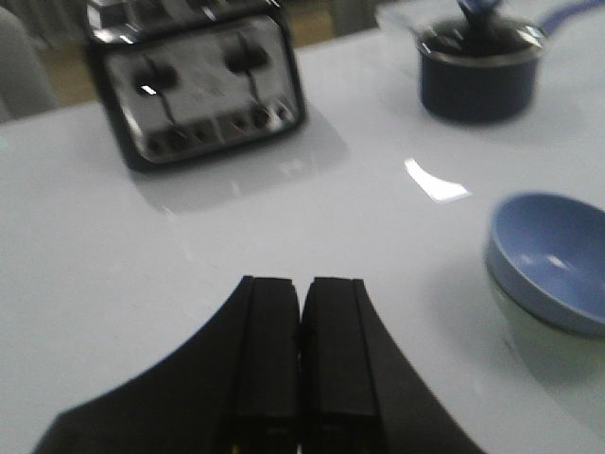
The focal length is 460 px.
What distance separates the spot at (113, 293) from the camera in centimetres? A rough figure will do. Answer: 47cm
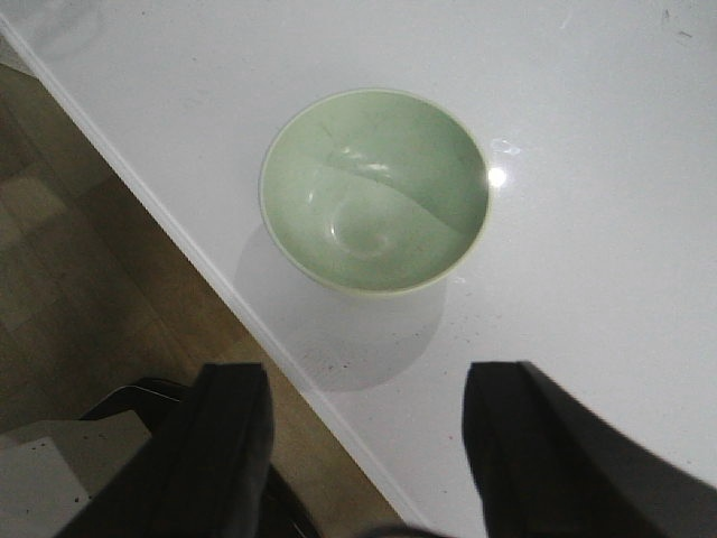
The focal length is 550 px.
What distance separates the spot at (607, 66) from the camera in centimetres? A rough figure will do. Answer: 43cm
